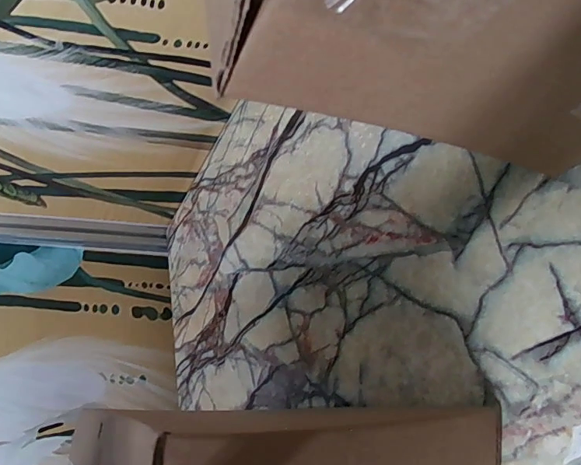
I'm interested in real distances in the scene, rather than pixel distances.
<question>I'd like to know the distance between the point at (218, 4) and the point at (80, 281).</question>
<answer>Just about 708 mm.</answer>
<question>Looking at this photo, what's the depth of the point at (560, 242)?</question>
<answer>Approximately 211 mm.</answer>
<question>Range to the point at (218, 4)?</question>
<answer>It's about 128 mm away.</answer>
